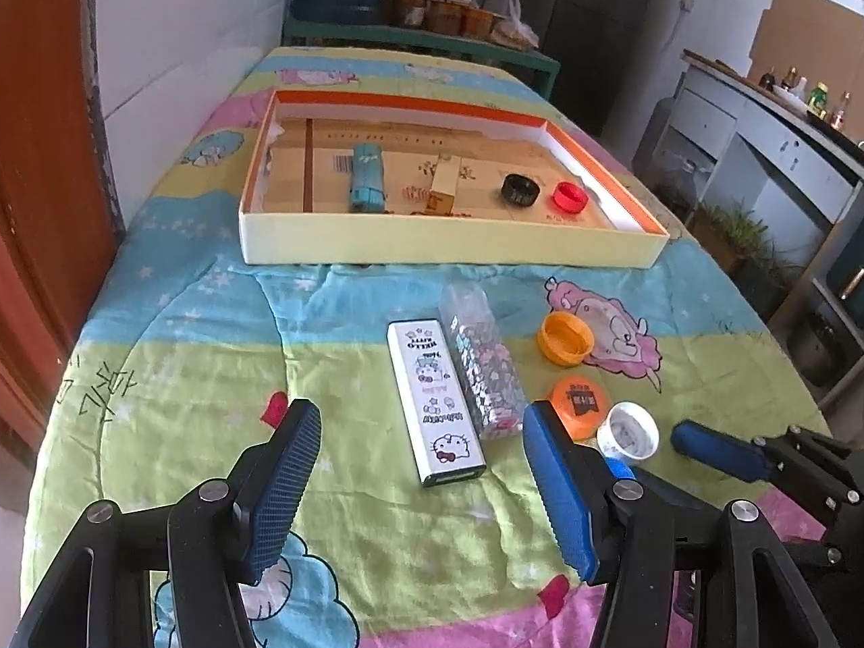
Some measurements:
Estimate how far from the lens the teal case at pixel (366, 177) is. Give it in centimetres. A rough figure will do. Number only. 28
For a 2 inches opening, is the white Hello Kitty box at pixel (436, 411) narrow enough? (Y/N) Y
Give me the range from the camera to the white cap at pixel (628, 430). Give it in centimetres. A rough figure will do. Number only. 18
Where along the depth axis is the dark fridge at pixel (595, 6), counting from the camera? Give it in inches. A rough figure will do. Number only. 66
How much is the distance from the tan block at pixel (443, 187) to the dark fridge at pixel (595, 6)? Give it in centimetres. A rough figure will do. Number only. 222
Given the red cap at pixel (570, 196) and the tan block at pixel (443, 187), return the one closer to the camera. tan block
